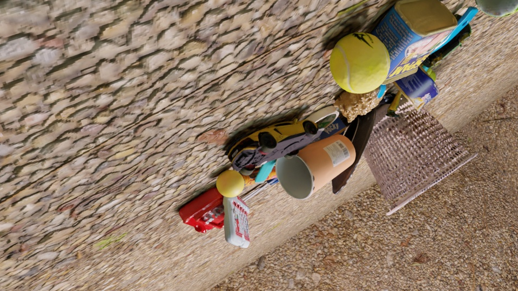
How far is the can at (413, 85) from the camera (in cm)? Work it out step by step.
Edges: (403, 96), (434, 73)
True size ≈ 6.4 cm
Size in pixels = √((434 - 403)² + (96 - 73)²) = 39 px
Focal length ≈ 500 px
Depth = focal length × true size / size in pixels = 500 × 6.4 / 39 = 82.1 cm
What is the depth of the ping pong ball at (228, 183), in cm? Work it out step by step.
Edges: (216, 182), (245, 182)
True size ≈ 4.2 cm
Size in pixels = 245 - 216 = 29 px
Depth = focal length × true size / size in pixels = 500 × 4.2 / 29 = 72.4 cm
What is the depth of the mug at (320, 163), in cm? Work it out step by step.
Edges: (280, 183), (355, 149)
True size ≈ 13.2 cm
Size in pixels = √((355 - 280)² + (183 - 149)²) = 82 px
Depth = focal length × true size / size in pixels = 500 × 13.2 / 82 = 80.5 cm
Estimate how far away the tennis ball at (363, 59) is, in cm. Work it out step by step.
Edges: (359, 32), (359, 94)
True size ≈ 6.7 cm
Size in pixels = 94 - 32 = 62 px
Depth = focal length × true size / size in pixels = 500 × 6.7 / 62 = 54.0 cm
